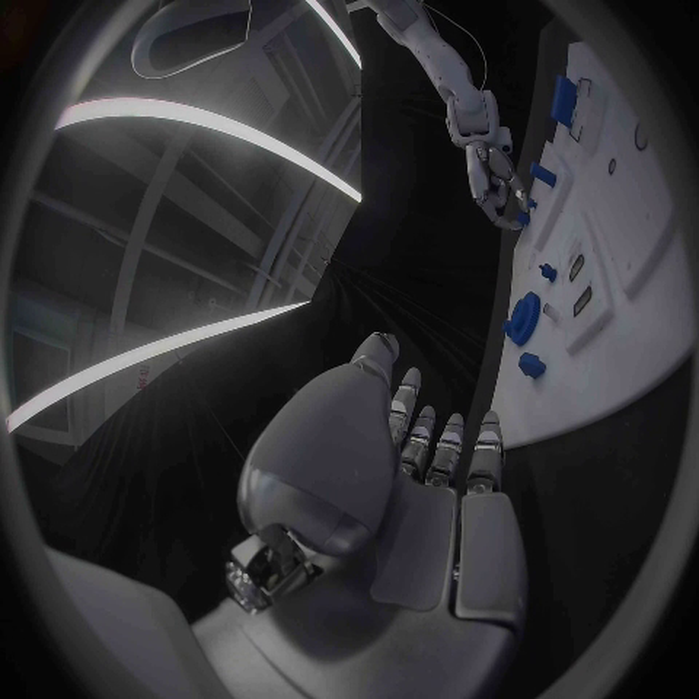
Which is more close to camera, the spot at column 184, row 392 or the spot at column 437, row 370? Reply in plain English.
Pretty sure it's the spot at column 184, row 392.

If you measured from the camera, would the spot at column 408, row 334 or the spot at column 206, row 284 be closer? Reply in plain English.
That would be the spot at column 408, row 334.

Pick the farther one: the spot at column 446, row 337 or the spot at column 245, row 271. Reply in plain English.
The farther one is the spot at column 245, row 271.

I want to know how far the spot at column 441, row 366 is from the camera. In centimeters, please. Reply in plain English.
Around 93.7 cm.

